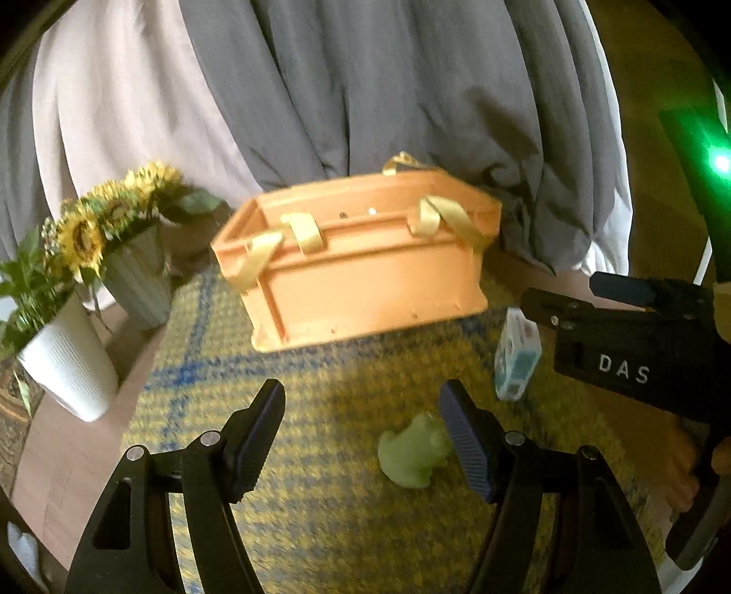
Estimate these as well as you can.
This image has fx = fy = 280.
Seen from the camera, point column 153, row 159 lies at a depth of thirty-five centimetres.
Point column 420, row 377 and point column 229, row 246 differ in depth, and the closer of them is point column 229, row 246.
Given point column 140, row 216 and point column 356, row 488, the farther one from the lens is point column 140, row 216.
